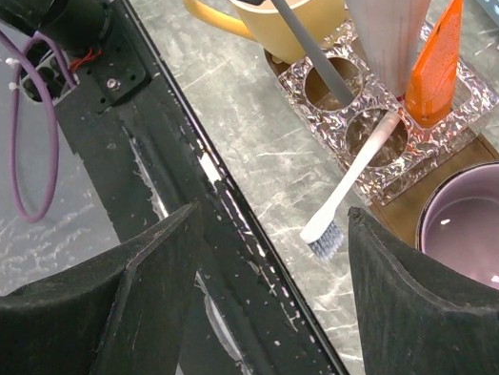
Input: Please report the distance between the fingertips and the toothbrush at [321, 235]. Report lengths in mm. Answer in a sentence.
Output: The straight-line distance between the gripper tips and the toothbrush at [321, 235] is 40mm.
